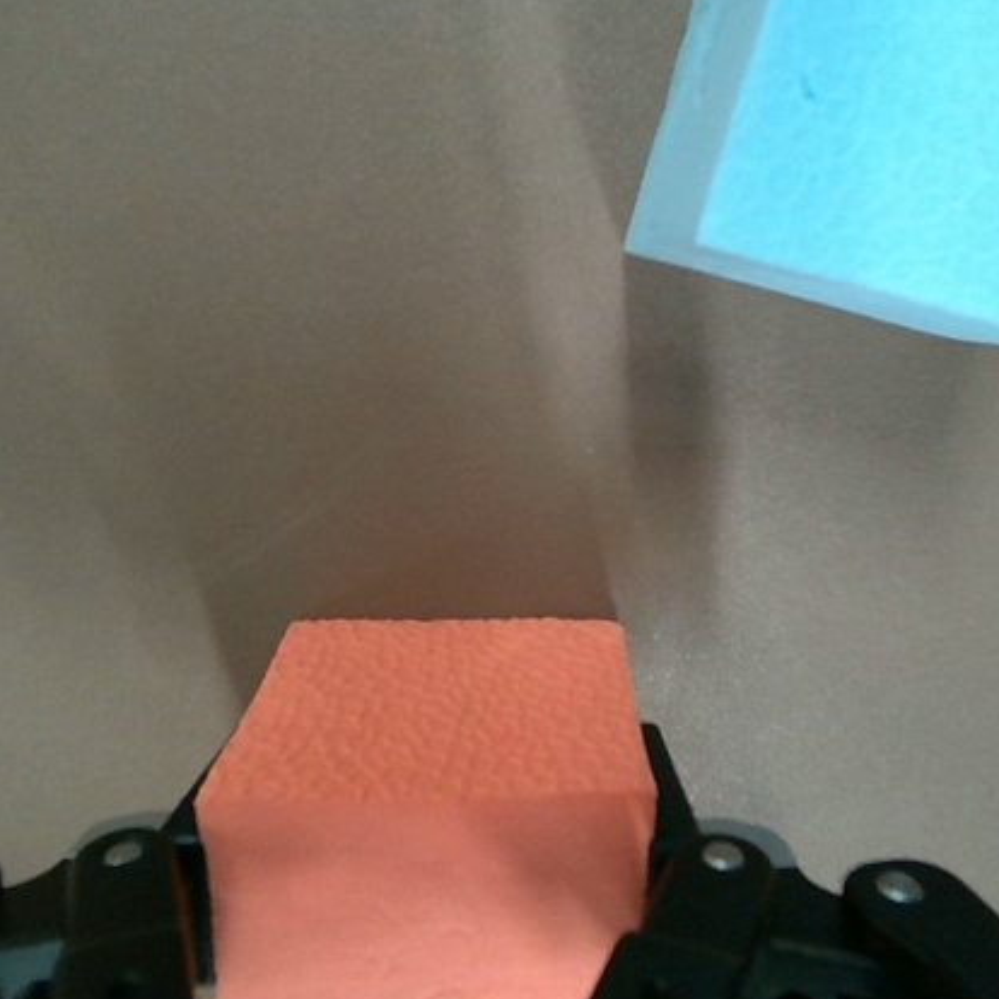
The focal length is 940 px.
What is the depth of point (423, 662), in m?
0.150
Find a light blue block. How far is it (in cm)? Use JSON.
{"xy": [968, 109], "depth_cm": 9.6}
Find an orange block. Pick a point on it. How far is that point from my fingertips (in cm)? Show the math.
Where the fingertips would meet: at (448, 800), depth ≈ 16.4 cm
Orange block: at (428, 799), depth ≈ 11.3 cm
Ahead = object depth - fingertip depth = 11.3 - 16.4 = -5.1 cm
Right of the fingertips ≈ 0.1 cm
Down from the fingertips ≈ -2.0 cm
Distance = √(ahead² + right² + down²) = √((-5.1)² + 0.1² + (-2.0)²) = 5.5 cm
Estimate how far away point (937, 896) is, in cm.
10.3
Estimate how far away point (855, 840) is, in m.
0.182
